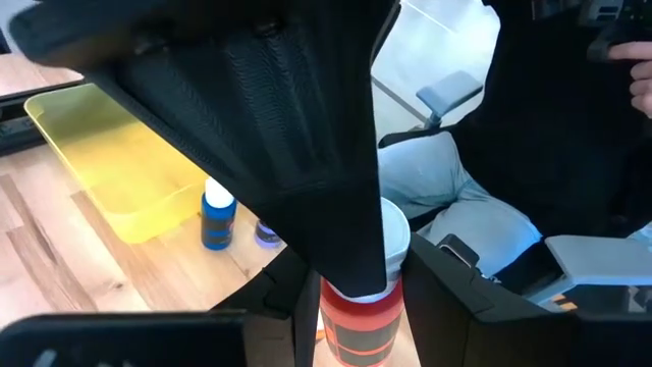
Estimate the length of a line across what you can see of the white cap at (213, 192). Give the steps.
Actual size ≈ 2.9 cm
Endpoints: (204, 184), (227, 206)
Apparent size = √((227 - 204)² + (206 - 184)²) = 32 px
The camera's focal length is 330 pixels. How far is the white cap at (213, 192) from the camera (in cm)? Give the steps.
Distance = focal length × actual size / apparent size = 330 × 2.9 / 32 = 29.9 cm
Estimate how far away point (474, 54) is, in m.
2.206
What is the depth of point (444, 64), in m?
2.331
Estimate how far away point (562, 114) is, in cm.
67.3
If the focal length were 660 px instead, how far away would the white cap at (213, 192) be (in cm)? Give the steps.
Distance = focal length × actual size / apparent size = 660 × 2.9 / 32 = 59.8 cm
